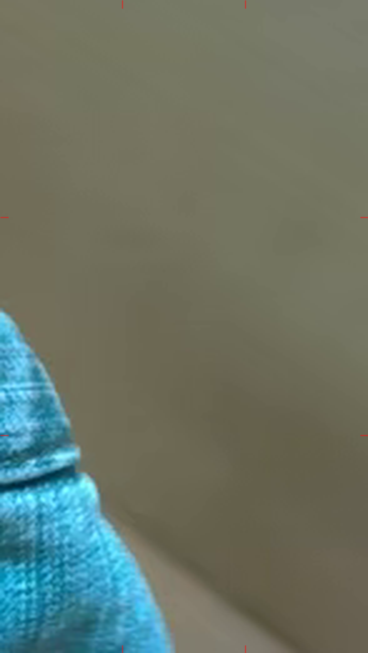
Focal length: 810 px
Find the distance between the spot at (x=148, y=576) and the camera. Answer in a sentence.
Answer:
Relative to the camera, the spot at (x=148, y=576) sits at a depth of 58.2 centimetres.
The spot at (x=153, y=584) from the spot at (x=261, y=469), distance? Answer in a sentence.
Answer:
Measured point to point, the spot at (x=153, y=584) and the spot at (x=261, y=469) are 12.6 centimetres apart.
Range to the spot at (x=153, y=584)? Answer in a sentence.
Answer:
The range from the camera to the spot at (x=153, y=584) is 58.1 centimetres.
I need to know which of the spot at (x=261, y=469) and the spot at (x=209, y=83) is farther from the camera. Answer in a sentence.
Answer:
Comparing how far the spot at (x=261, y=469) and the spot at (x=209, y=83) are from the camera, the farther is the spot at (x=261, y=469).
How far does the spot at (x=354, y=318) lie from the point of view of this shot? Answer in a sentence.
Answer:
The scene depth at the spot at (x=354, y=318) is 44.2 centimetres.
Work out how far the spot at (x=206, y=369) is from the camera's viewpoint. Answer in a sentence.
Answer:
Relative to the camera, the spot at (x=206, y=369) sits at a depth of 51.0 centimetres.
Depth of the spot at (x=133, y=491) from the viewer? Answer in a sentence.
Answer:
The camera is separated from the spot at (x=133, y=491) by 59.7 centimetres.
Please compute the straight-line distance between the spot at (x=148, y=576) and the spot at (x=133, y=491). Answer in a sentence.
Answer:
The spot at (x=148, y=576) and the spot at (x=133, y=491) are 5.9 centimetres apart.
